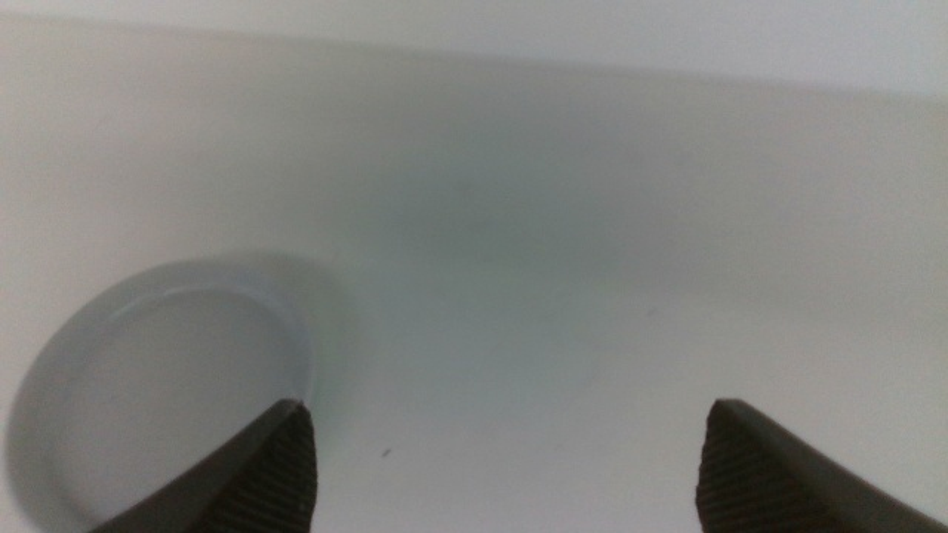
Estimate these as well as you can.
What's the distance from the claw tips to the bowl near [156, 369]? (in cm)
39.8
